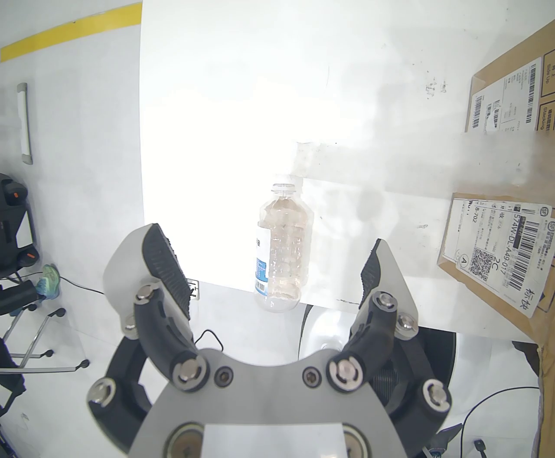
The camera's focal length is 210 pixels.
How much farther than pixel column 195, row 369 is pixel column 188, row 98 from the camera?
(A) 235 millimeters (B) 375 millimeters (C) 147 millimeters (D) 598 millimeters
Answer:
(A) 235 millimeters
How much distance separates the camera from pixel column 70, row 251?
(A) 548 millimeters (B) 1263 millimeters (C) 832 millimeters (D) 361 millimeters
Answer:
(B) 1263 millimeters
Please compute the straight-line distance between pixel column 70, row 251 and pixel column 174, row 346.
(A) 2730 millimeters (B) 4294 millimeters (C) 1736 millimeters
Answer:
(C) 1736 millimeters
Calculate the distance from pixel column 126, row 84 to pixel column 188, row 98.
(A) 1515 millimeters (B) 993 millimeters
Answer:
(B) 993 millimeters
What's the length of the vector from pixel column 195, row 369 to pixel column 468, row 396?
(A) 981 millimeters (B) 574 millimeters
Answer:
(A) 981 millimeters
